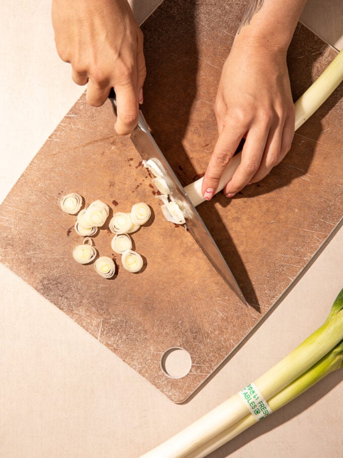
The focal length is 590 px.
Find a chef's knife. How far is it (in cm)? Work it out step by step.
Location: (182, 200)
Edges: (112, 91), (245, 304)
Apparent size = sqrt((245 - 112)^2 + (304 - 91)^2) = 251 px
Actual size ≈ 23.5 cm
Depth = focal length * actual size / apparent size = 590 * 23.5 / 251 = 55.2 cm
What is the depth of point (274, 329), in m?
0.584
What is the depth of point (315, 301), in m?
0.586
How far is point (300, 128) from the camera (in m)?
0.582
